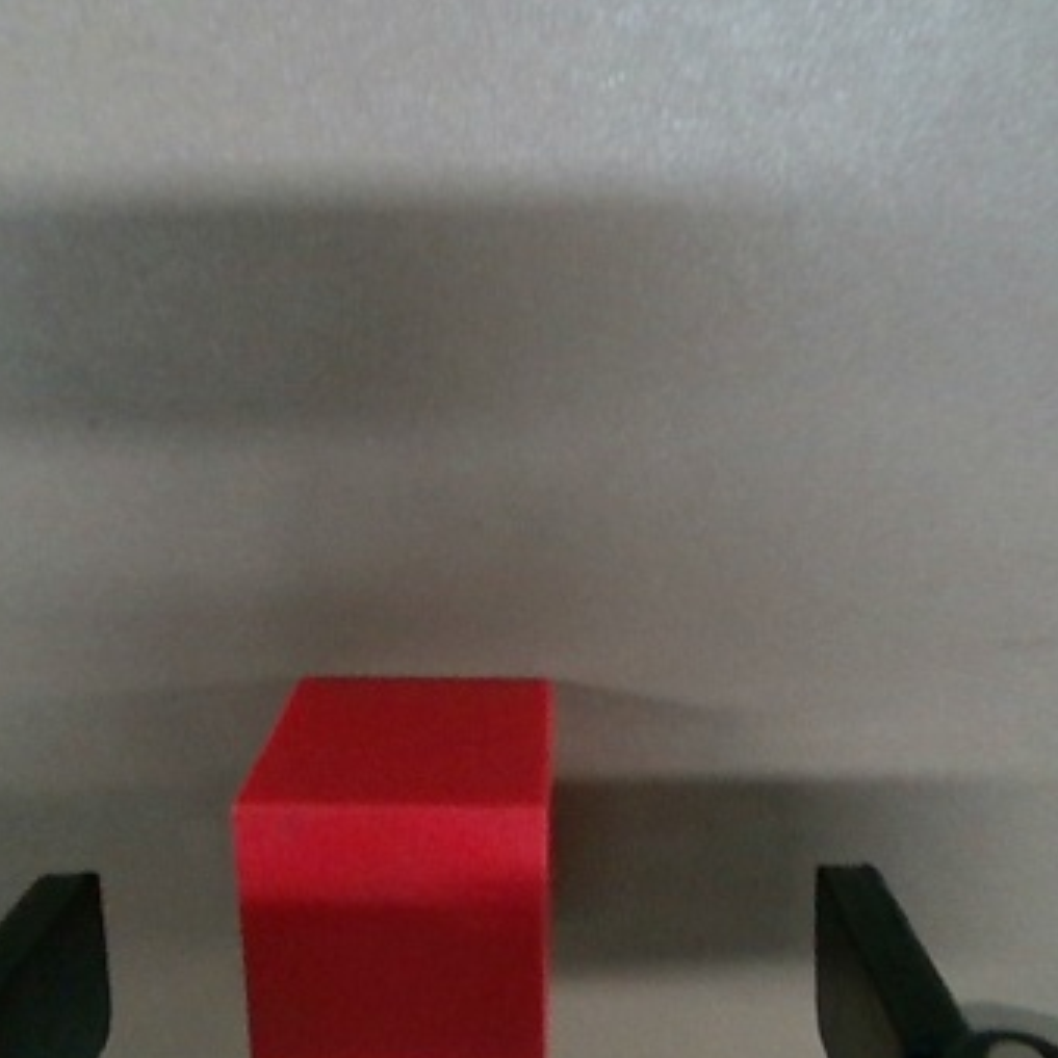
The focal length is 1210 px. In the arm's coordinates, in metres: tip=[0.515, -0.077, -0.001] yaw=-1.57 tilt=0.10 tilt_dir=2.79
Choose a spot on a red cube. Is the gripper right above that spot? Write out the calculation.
Red cube: pixel (391, 806)
Spot straight below the gripper: (461, 890)
Error right in the image ≈ -0.004 m
Error up in the image ≈ 0.028 m
Image right, in the arm's axes = (cos(yaw), sin(yaw)) = (cos(-1.57), sin(-1.57)) = (0.001, -1.000)
Image up, in the arm's axes = (-sin(yaw), cos(yaw)) = (1.000, 0.001)
Move = error right × image right + error up × image up = -0.004 × (0.001, -1.000) + 0.028 × (1.000, 0.001) = (0.028, 0.004) m
Target = tip + move = (0.515, -0.077) + (0.028, 0.004) = (0.543, -0.073) m
Distance to move = √(0.028² + 0.004²) = 0.028 m
Lined up (within 0.02 m)? 0.028 ≥ 0.02, so no
